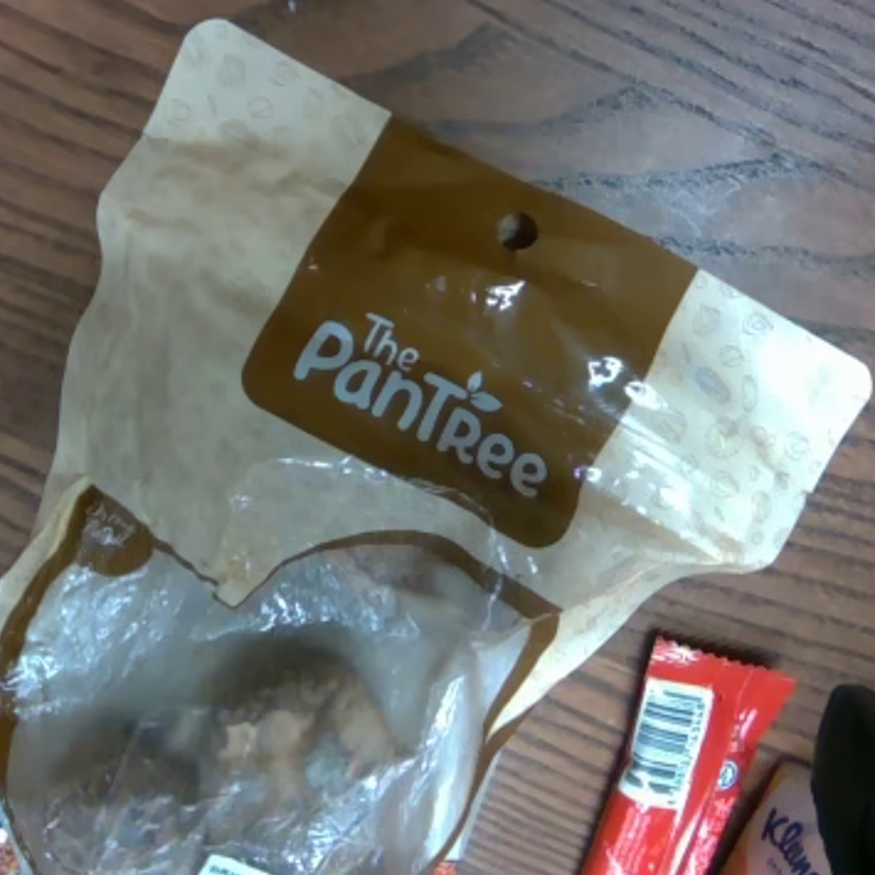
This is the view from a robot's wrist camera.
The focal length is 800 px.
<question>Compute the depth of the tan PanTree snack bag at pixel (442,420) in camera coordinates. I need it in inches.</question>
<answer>About 6.0 in</answer>
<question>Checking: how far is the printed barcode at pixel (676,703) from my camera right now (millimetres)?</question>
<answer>About 188 mm</answer>
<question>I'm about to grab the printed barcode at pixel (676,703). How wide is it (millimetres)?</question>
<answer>About 14 mm</answer>
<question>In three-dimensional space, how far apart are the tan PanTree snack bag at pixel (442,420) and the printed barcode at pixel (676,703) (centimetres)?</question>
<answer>About 9.4 cm</answer>
